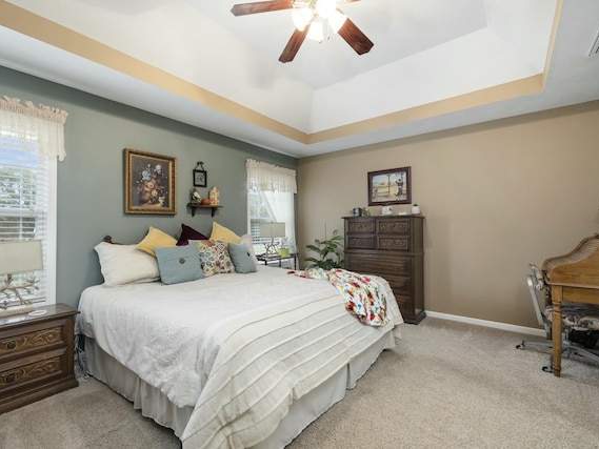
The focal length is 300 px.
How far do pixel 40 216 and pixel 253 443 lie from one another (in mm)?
2597

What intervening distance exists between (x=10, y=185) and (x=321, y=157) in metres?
4.15

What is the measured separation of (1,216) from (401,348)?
379 cm

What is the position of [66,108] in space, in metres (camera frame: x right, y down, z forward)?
(-2.16, -1.07, 2.64)

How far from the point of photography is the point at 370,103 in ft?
12.9

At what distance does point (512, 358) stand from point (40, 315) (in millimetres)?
4000

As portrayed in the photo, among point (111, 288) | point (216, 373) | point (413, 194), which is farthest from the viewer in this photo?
point (413, 194)

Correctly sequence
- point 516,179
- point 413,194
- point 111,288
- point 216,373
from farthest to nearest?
point 413,194 → point 516,179 → point 111,288 → point 216,373

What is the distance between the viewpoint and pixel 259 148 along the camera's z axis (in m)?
4.76

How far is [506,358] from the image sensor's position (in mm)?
2875

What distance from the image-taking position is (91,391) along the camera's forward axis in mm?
2166

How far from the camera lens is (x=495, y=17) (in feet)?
8.79

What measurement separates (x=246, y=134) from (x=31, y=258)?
9.18 feet

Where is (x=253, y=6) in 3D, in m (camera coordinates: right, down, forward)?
(-0.32, -1.49, 2.01)

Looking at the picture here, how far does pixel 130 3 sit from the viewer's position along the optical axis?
2.23 metres

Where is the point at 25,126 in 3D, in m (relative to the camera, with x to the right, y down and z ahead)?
(-2.30, -0.82, 2.38)

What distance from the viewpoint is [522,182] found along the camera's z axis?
363 cm

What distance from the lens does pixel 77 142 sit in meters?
2.70

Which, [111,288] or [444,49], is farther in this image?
[444,49]

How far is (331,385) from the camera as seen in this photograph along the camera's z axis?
202 cm

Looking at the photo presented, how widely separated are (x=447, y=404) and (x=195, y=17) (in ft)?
12.1

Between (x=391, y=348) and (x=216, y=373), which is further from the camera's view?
(x=391, y=348)

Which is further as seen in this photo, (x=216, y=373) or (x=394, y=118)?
(x=394, y=118)
